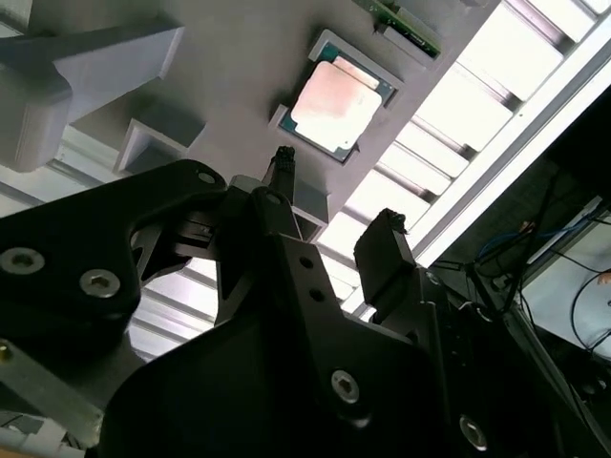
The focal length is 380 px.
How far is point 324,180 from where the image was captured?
0.26 meters

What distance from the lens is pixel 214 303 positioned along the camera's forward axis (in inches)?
13.19

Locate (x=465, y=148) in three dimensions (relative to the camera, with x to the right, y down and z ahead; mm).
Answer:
(110, -54, 257)

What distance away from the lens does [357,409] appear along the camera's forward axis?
2.40 inches

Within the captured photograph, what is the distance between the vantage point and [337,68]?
21.0cm

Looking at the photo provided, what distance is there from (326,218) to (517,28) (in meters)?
0.16

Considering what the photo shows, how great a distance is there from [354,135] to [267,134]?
57mm

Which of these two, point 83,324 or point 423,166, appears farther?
point 423,166

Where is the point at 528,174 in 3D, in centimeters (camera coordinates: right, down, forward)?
(69.6, -16.5, 116.5)

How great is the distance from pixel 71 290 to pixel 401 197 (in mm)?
243

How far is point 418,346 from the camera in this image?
8.9 cm

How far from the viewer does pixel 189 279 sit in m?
0.32

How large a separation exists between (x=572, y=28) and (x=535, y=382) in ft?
0.73

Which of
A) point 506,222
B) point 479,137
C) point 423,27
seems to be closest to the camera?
point 423,27

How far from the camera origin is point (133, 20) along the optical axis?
0.21 metres

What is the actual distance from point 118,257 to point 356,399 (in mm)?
51

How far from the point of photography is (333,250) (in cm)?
30.3

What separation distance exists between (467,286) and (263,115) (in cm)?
121.6

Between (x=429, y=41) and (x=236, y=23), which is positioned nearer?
(x=429, y=41)

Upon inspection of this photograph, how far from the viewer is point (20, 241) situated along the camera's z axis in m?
0.07

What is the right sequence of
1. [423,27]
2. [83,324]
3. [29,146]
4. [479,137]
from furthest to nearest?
[479,137]
[423,27]
[29,146]
[83,324]

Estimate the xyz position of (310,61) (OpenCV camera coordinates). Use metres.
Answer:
(0.004, -0.097, 0.222)
